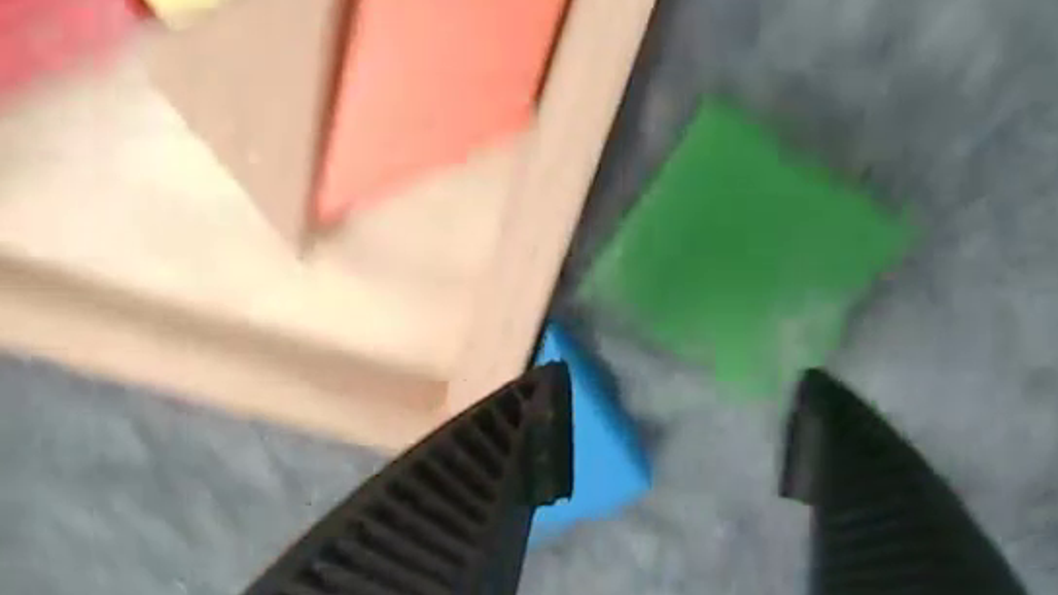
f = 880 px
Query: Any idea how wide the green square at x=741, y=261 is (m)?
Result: 0.04 m
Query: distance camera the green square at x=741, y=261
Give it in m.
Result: 0.15 m
